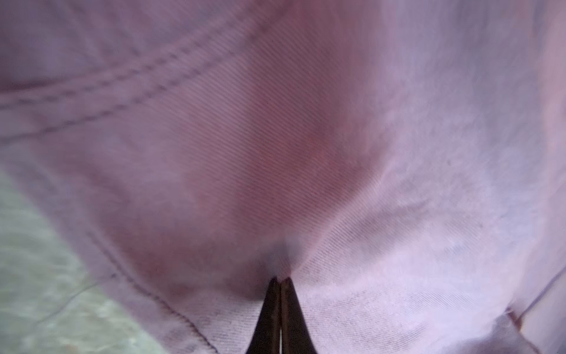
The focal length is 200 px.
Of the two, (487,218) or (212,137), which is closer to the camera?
(212,137)

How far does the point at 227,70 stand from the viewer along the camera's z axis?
0.228 feet

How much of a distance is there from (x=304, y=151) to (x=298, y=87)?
0.024 m

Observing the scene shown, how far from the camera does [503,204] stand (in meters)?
0.112

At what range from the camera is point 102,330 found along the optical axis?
7.8 cm

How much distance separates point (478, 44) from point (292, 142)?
8.9 centimetres

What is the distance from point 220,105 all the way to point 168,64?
0.019 m

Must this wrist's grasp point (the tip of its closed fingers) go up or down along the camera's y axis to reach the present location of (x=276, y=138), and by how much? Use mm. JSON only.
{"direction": "up", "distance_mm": 65}

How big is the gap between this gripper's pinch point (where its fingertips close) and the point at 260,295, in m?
0.011

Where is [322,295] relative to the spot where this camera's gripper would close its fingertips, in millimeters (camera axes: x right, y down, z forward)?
(24, 12, 18)

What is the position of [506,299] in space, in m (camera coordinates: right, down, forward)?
(0.168, 0.086, 0.148)

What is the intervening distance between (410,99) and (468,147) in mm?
43

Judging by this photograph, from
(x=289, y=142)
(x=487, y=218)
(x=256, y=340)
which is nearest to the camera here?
(x=256, y=340)

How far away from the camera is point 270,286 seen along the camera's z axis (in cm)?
8.6

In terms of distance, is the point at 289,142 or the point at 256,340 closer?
the point at 256,340

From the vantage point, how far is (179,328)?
8.9cm

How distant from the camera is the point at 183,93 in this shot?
0.221 feet

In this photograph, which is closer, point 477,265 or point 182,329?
point 182,329

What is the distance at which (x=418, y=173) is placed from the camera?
0.318 feet

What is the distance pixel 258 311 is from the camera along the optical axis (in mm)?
99

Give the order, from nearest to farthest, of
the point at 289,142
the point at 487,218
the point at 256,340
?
the point at 256,340 < the point at 289,142 < the point at 487,218

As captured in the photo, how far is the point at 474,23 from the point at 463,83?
0.071 ft

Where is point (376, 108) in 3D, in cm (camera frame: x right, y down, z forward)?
(4.1, -2.7, 8.4)

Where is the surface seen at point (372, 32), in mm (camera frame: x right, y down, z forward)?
(35, -51, 76)

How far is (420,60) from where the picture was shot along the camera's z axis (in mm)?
82

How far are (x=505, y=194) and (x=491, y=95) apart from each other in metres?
0.055

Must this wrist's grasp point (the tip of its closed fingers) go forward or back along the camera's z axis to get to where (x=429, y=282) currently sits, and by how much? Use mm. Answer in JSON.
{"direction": "forward", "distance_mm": 26}
